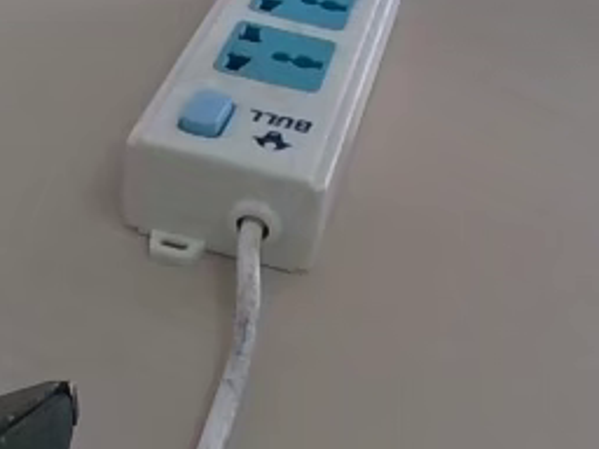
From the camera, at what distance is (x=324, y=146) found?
25.9 cm

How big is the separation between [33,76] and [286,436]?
173 millimetres

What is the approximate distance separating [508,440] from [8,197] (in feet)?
0.54

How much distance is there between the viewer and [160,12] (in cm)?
37.2

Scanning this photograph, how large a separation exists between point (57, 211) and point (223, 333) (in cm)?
6.9

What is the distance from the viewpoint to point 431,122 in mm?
332

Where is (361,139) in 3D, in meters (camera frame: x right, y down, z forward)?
(0.021, -0.028, 0.321)

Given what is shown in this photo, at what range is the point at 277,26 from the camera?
0.30 metres

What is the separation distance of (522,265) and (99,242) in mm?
127

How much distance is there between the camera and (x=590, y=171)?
32.1cm

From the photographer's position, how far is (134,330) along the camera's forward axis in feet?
0.81

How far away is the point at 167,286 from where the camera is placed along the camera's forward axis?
260 mm

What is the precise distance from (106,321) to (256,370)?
0.04m

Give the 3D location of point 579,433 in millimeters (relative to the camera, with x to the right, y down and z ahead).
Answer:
(73, 55, 237)

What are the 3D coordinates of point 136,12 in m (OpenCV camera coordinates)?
(-0.063, -0.081, 0.370)

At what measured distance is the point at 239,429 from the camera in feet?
0.74

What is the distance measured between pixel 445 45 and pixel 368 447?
196mm

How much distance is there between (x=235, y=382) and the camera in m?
0.23
